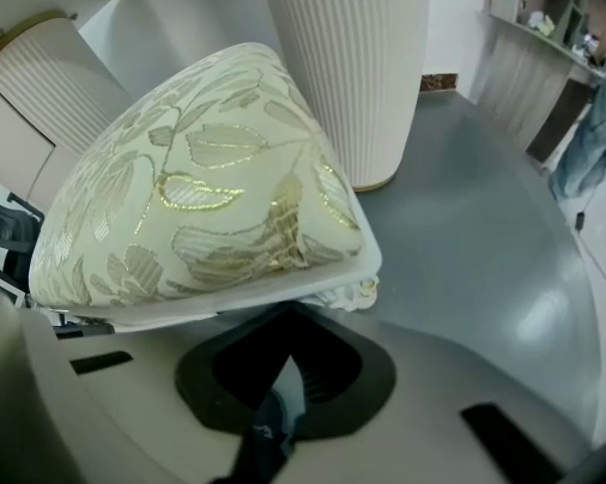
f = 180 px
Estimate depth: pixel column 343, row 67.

0.203 m

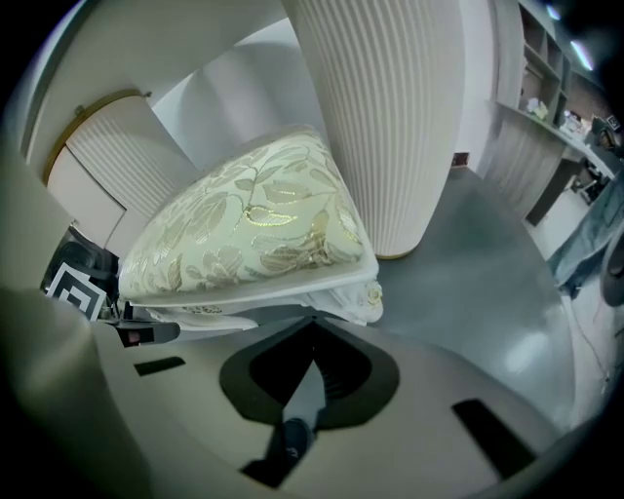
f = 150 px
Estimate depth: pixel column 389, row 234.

0.374 m

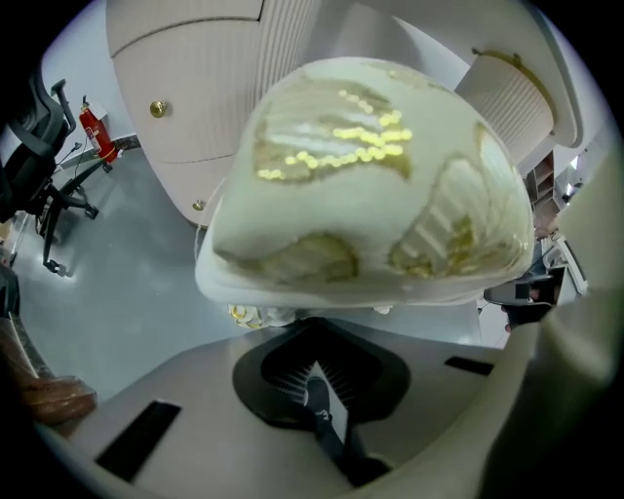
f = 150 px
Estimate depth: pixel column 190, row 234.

0.396 m

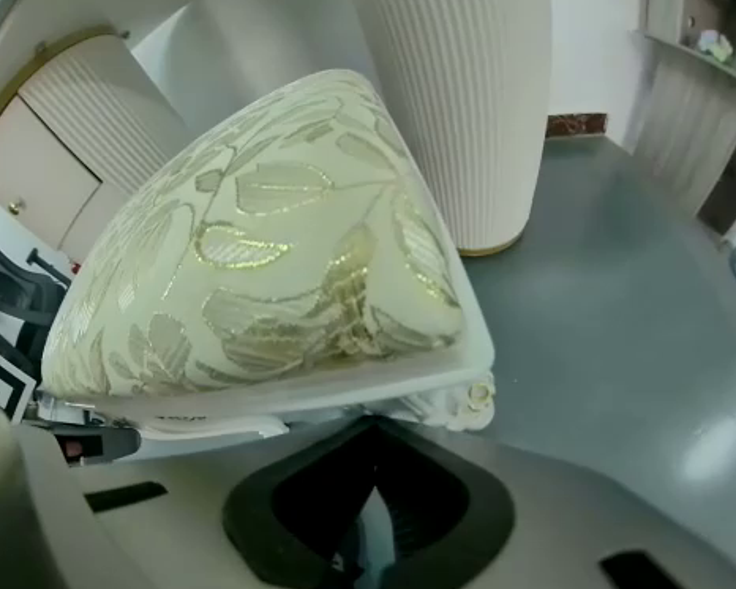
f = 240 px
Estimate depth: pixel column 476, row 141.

0.305 m

